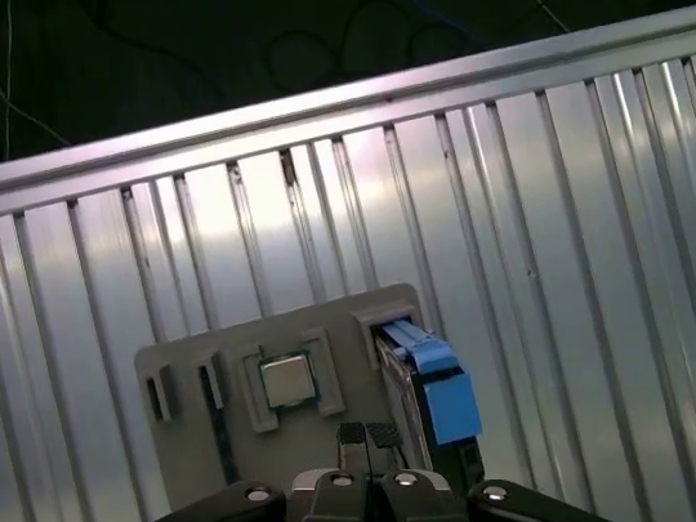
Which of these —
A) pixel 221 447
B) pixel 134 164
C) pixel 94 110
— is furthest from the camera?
pixel 94 110

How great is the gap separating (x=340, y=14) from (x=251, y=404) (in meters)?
1.103

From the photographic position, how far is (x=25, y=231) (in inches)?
14.40

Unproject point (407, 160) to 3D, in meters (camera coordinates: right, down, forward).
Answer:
(0.045, -0.075, 0.382)

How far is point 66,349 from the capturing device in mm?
363

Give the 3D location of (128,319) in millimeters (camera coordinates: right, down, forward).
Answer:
(-160, 42, 367)

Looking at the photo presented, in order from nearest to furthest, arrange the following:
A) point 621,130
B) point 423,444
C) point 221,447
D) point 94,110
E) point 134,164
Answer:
point 423,444
point 221,447
point 134,164
point 621,130
point 94,110

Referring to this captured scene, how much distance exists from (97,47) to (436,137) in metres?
1.117

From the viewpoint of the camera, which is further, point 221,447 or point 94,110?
point 94,110

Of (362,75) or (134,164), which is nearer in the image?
(134,164)

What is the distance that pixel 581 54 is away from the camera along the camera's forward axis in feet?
1.293

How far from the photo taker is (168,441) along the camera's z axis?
1.180 ft

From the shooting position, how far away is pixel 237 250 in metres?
0.372

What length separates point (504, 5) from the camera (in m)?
1.241

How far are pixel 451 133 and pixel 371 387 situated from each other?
0.197m

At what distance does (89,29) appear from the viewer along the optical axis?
117.7 centimetres

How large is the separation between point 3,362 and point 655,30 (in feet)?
1.796

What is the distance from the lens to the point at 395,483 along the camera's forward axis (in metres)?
0.114

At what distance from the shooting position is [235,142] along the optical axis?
1.221 ft

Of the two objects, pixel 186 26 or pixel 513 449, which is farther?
pixel 186 26

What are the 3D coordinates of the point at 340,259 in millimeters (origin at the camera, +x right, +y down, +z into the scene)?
(-5, -1, 378)

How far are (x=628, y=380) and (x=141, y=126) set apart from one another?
1.141 meters

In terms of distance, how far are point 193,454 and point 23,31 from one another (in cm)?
125.2
